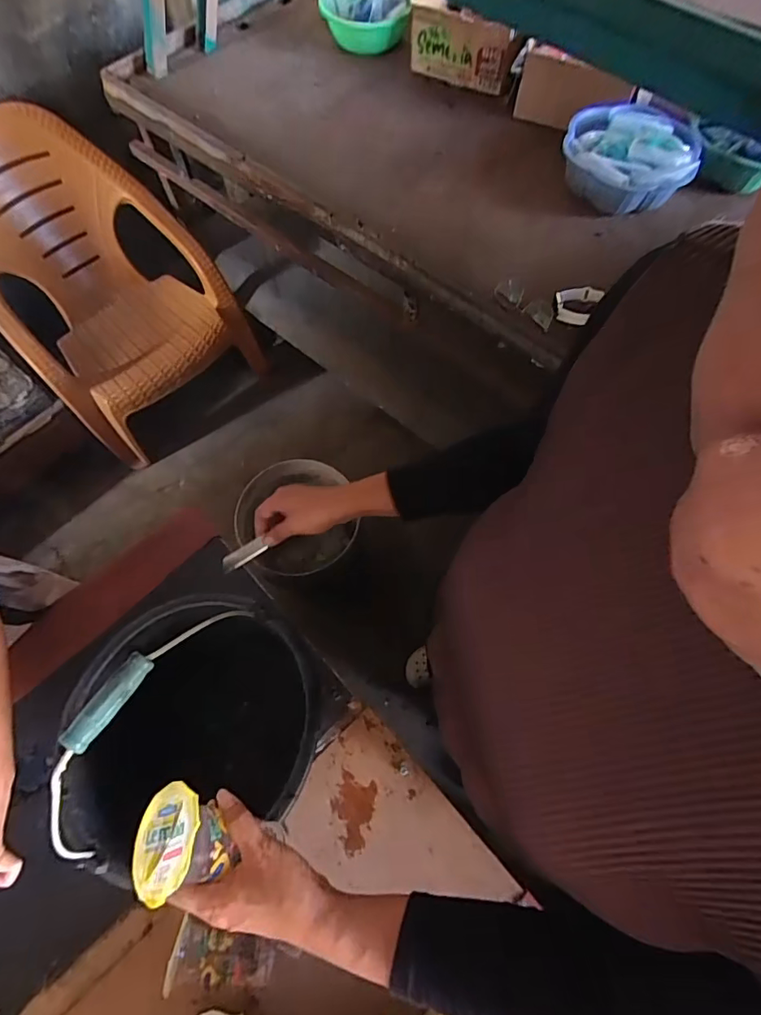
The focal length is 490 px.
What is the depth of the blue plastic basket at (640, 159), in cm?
105.1
